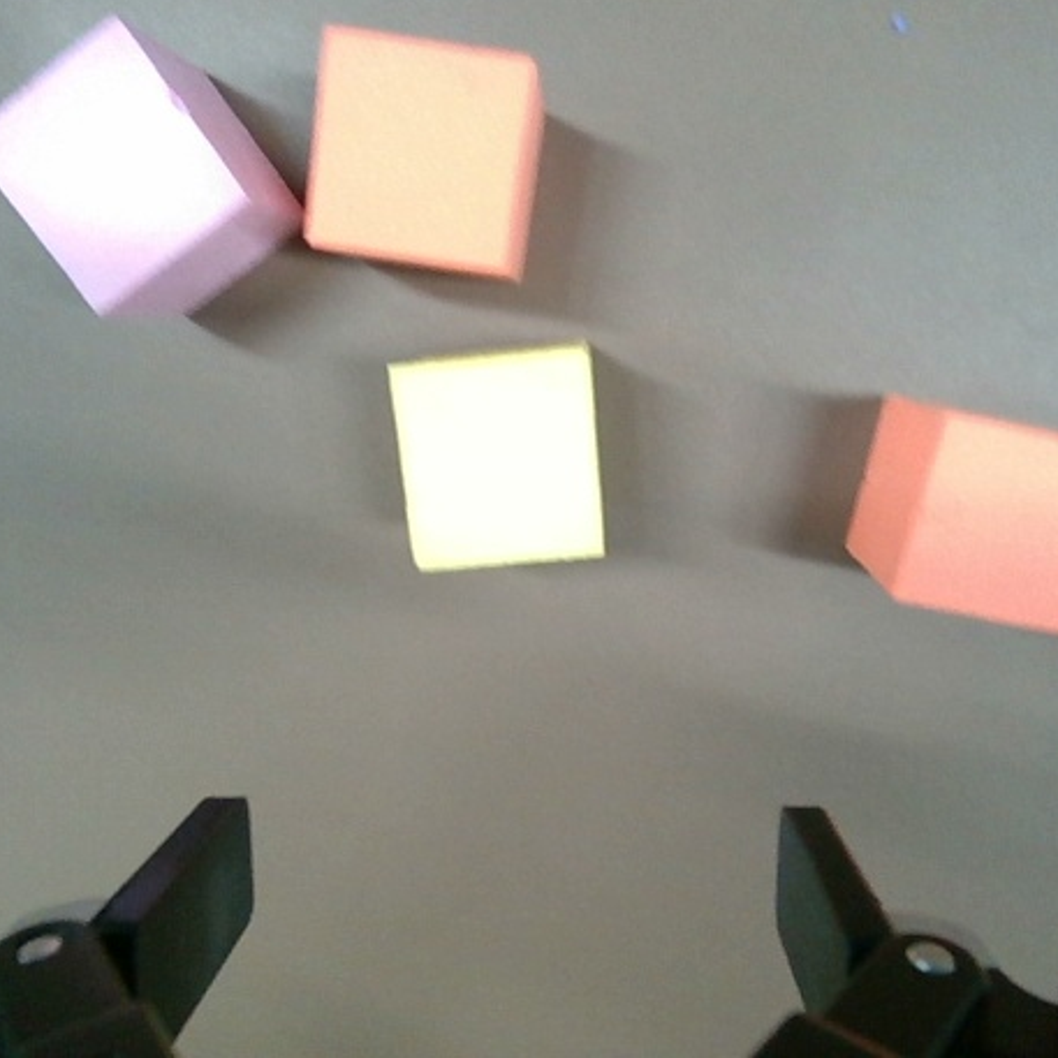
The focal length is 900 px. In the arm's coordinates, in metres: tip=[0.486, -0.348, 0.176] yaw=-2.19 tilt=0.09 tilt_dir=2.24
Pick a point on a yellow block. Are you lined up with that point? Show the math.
Yellow block: pixel (501, 468)
Going straight down, the gripper lands at: (557, 590)
Offset right in the image ≈ -0.012 m
Offset up in the image ≈ 0.055 m
Image right, in the arm's axes = (cos(yaw), sin(yaw)) = (cos(-2.19), sin(-2.19)) = (-0.580, -0.814)
Image up, in the arm's axes = (-sin(yaw), cos(yaw)) = (0.814, -0.580)
Move = offset right × image right + offset up × image up = -0.012 × (-0.580, -0.814) + 0.055 × (0.814, -0.580) = (0.052, -0.022) m
Target = tip + move = (0.486, -0.348) + (0.052, -0.022) = (0.538, -0.370) m
Distance to move = √(0.052² + (-0.022)²) = 0.056 m
Lined up (within 0.02 m)? 0.056 ≥ 0.02, so no
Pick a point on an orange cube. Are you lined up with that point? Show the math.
Orange cube: pixel (429, 126)
Going straight down, the gripper lands at: (557, 590)
Offset right in the image ≈ -0.029 m
Offset up in the image ≈ 0.154 m
Image right, in the arm's axes = (cos(yaw), sin(yaw)) = (cos(-2.19), sin(-2.19)) = (-0.580, -0.814)
Image up, in the arm's axes = (-sin(yaw), cos(yaw)) = (0.814, -0.580)
Move = offset right × image right + offset up × image up = -0.029 × (-0.580, -0.814) + 0.154 × (0.814, -0.580) = (0.142, -0.066) m
Target = tip + move = (0.486, -0.348) + (0.142, -0.066) = (0.628, -0.414) m
Distance to move = √(0.142² + (-0.066)²) = 0.157 m
Lined up (within 0.02 m)? 0.157 ≥ 0.02, so no
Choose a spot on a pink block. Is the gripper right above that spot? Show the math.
Pink block: pixel (119, 153)
Going straight down, the gripper lands at: (557, 590)
Offset right in the image ≈ -0.120 m
Offset up in the image ≈ 0.150 m
Image right, in the arm's axes = (cos(yaw), sin(yaw)) = (cos(-2.19), sin(-2.19)) = (-0.580, -0.814)
Image up, in the arm's axes = (-sin(yaw), cos(yaw)) = (0.814, -0.580)
Move = offset right × image right + offset up × image up = -0.120 × (-0.580, -0.814) + 0.150 × (0.814, -0.580) = (0.192, 0.011) m
Target = tip + move = (0.486, -0.348) + (0.192, 0.011) = (0.678, -0.337) m
Distance to move = √(0.192² + 0.011²) = 0.192 m
Lined up (within 0.02 m)? 0.192 ≥ 0.02, so no
